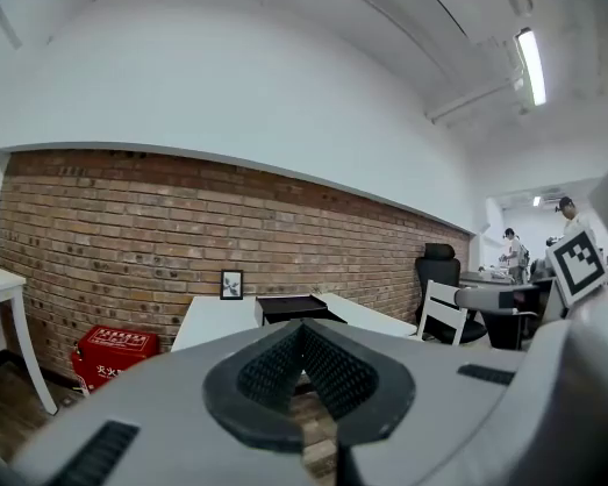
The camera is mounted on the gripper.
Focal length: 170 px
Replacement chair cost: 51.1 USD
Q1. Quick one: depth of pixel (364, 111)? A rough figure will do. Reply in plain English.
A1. 1096 millimeters or so.

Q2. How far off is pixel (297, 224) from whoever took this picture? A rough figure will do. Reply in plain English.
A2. Close to 1009 millimeters.

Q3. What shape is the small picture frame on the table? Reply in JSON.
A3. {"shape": "rectangle"}

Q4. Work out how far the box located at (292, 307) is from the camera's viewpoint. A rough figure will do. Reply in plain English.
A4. 602 millimeters from the camera.

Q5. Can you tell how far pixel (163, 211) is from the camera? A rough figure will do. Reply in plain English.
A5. About 695 millimeters from the camera.

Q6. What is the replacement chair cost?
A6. 51.1 USD

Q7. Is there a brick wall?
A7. Yes, there is.

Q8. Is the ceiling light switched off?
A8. No, the ceiling light is on.

